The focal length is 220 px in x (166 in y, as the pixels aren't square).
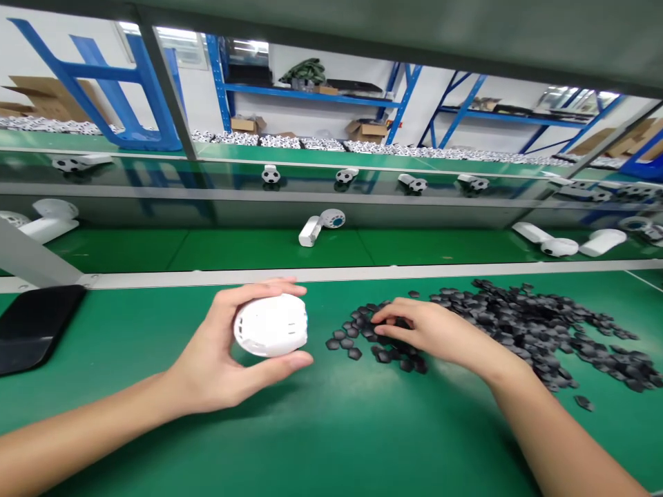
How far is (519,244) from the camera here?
0.661 m

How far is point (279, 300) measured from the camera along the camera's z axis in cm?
17.3

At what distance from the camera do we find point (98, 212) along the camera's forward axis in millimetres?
513

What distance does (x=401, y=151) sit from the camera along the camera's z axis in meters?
2.210

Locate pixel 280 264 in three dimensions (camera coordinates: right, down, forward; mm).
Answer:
(-109, 46, 446)

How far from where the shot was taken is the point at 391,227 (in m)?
0.618

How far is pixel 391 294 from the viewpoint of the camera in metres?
0.406

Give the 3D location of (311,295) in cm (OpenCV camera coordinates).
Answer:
(-3.6, 11.1, 38.3)

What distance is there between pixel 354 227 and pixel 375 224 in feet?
0.217

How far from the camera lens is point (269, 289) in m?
0.169

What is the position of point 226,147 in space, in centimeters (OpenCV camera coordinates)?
(-114.3, -144.7, 227.2)

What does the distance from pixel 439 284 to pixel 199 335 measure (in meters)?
0.428

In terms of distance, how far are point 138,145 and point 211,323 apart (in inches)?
45.91

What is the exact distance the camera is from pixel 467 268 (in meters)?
0.505

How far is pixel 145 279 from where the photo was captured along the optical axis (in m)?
0.352
